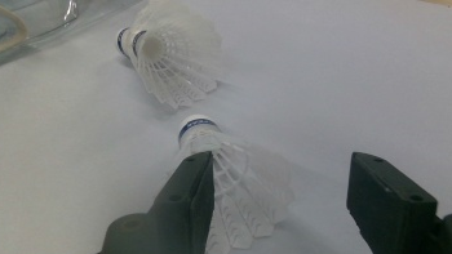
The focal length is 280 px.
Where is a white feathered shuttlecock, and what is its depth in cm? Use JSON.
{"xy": [171, 41], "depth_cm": 21.6}
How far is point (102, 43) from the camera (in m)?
0.274
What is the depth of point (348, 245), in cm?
13.8
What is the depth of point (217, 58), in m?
0.222
